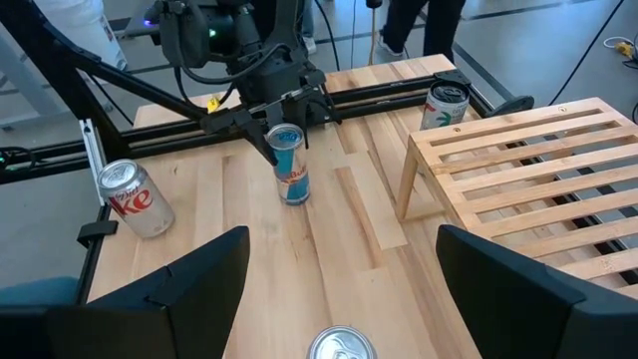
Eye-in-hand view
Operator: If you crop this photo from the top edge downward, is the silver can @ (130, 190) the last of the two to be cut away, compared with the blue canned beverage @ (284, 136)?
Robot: yes
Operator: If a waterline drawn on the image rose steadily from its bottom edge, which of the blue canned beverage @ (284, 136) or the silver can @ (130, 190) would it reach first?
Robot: the silver can
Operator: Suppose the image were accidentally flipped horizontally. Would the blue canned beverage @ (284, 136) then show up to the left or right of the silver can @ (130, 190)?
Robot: left
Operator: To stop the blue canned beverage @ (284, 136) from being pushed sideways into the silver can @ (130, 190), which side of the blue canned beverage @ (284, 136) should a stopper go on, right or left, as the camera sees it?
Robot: left
